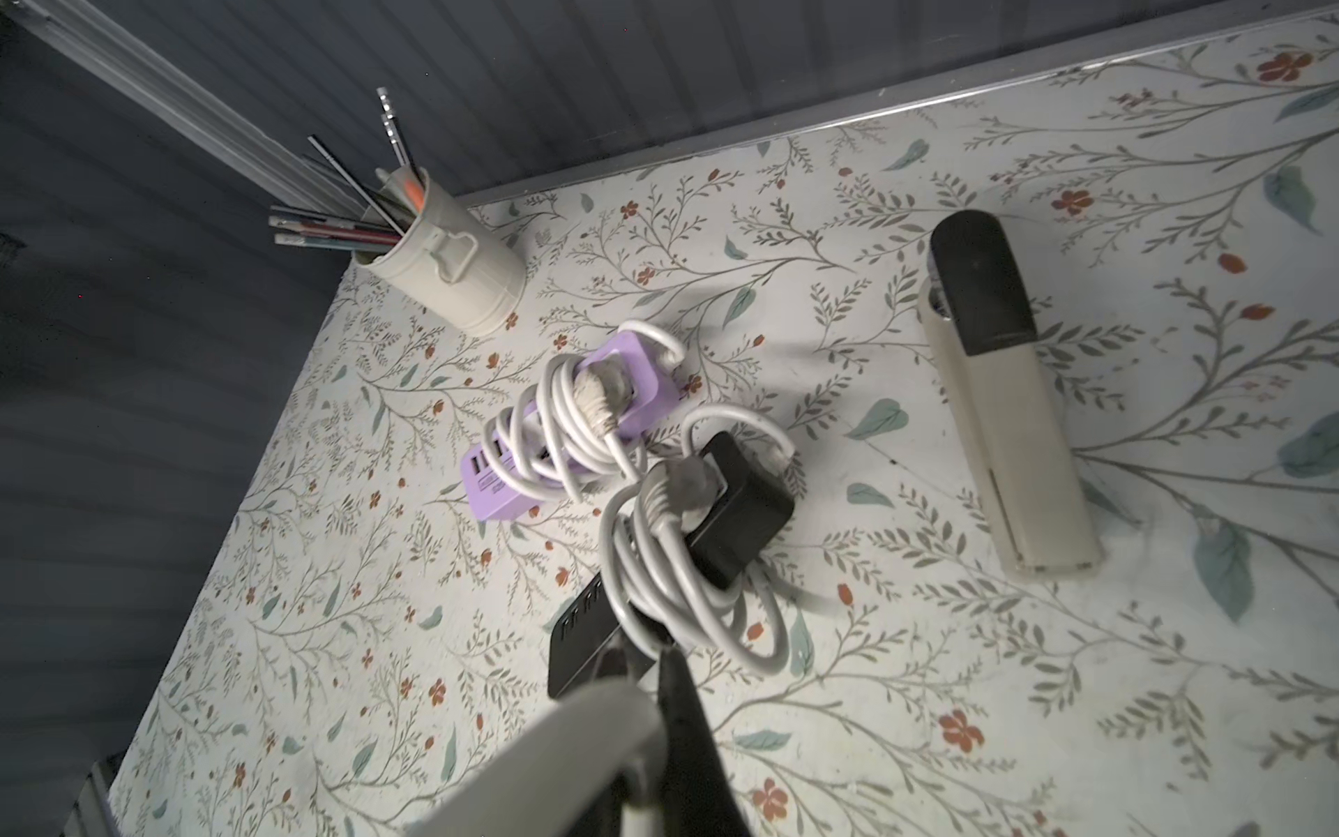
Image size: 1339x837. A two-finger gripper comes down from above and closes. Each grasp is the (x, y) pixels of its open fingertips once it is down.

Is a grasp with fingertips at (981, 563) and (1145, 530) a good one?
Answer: No

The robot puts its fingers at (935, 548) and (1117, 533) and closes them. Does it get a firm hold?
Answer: No

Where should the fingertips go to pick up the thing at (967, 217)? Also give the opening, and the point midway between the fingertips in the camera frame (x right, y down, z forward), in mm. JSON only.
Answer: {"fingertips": [[935, 396], [1064, 368]], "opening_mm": 48, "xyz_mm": [155, -11, 209]}

